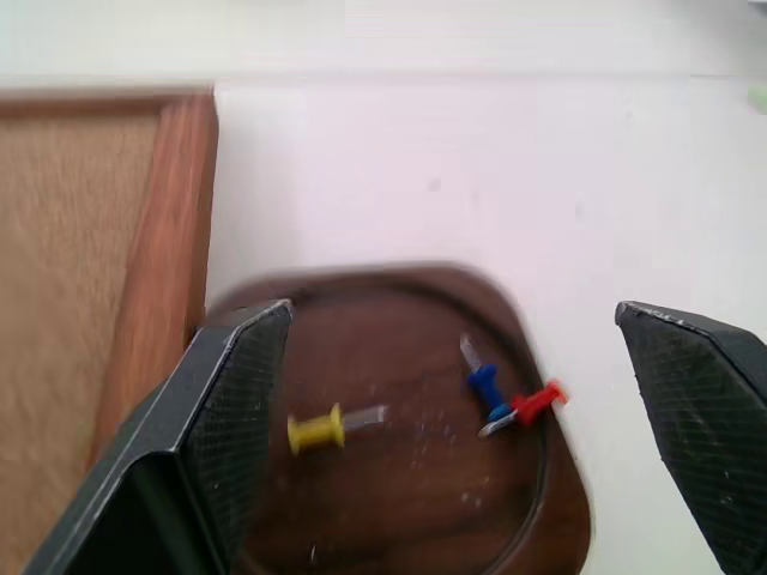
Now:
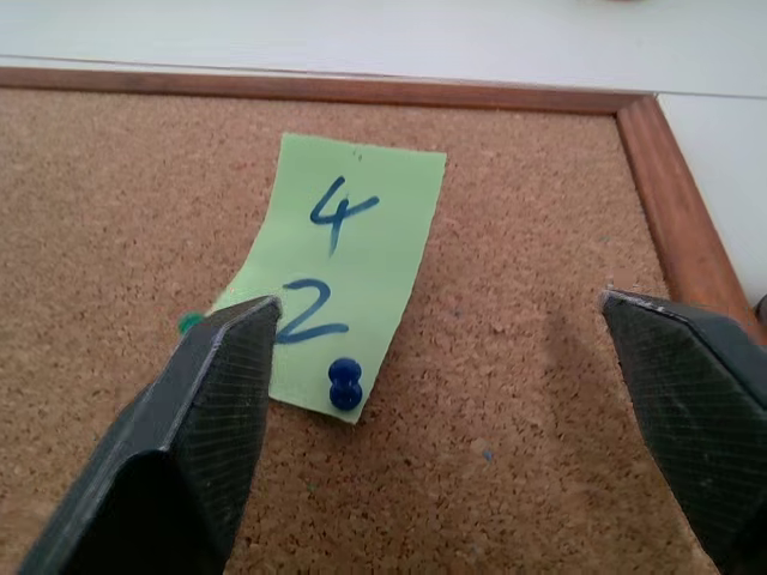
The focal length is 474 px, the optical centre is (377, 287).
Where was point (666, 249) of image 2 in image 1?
[129, 268]
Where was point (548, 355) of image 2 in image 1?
out of view
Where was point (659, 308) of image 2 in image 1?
on the gripper
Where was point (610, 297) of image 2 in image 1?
on the gripper
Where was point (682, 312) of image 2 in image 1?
on the gripper
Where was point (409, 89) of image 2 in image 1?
out of view
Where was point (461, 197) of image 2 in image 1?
out of view
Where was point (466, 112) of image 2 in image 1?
out of view
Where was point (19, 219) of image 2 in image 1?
out of view
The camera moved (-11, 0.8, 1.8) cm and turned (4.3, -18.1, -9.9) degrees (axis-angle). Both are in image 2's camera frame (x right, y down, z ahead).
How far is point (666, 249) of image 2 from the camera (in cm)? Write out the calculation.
In image 1: (129, 268)
Lens distortion: small
Corrected for the turn = (129, 268) rotated by (-4.3, 18.1, 9.9) degrees = (300, 278)
Shift in x = 300 − 666 = -366 px
Pixels from centre = 300 − 377 = -77 px
Depth = (focal length × move right − pixels from centre × move ahead) / shift = (474 × (-11) − (-77) × 1.8) / (-366) = (-5214 − (-138.6)) / (-366) = -5075.4 / (-366) = 13.9 cm
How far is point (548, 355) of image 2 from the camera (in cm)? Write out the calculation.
In image 1: out of view, so can't triangulate
Estimated depth ≈ 11.7 cm
